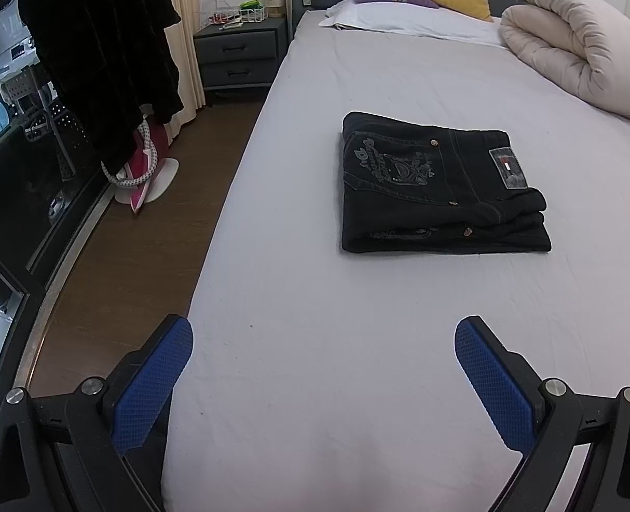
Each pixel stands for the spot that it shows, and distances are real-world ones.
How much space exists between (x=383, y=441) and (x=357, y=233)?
168 millimetres

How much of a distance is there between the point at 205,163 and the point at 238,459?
1398 mm

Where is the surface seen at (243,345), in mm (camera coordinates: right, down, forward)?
(-51, 64, 220)

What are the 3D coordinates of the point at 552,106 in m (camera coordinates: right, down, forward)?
(0.573, -0.350, 0.551)

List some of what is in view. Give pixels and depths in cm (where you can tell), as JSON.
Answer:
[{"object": "rack", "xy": [105, 37], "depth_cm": 67.2}, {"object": "nightstand", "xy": [236, 47], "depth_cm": 131.5}, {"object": "white bed sheet", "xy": [384, 334], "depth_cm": 22.5}, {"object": "rolled beige duvet", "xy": [587, 43]}]

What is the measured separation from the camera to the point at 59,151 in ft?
2.795

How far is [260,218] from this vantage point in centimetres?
30.4

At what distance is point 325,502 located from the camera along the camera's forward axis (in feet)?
0.489

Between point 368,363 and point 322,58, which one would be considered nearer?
point 368,363

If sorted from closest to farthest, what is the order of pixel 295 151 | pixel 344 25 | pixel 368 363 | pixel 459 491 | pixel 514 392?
1. pixel 514 392
2. pixel 459 491
3. pixel 368 363
4. pixel 295 151
5. pixel 344 25

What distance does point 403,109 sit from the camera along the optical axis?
1.542 feet

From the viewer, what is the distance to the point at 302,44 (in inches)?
30.68

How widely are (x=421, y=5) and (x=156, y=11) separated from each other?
1065 millimetres

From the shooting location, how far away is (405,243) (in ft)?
0.893

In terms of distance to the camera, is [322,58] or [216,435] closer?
[216,435]

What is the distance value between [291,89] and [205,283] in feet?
1.400

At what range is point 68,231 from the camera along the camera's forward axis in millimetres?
1026

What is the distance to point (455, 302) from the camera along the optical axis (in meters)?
0.238
